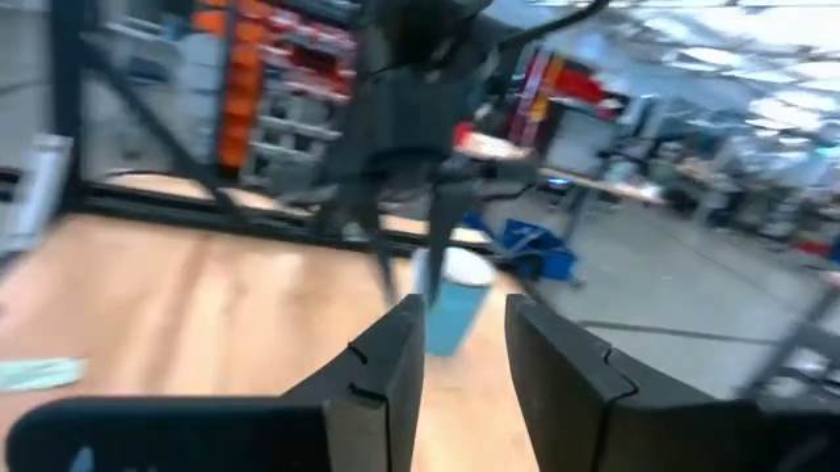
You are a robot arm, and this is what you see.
How long is a straight line from the fingertips to the blue cup?
(A) 0.197m
(B) 0.405m
(C) 0.832m
(D) 0.096m
Answer: (B) 0.405m
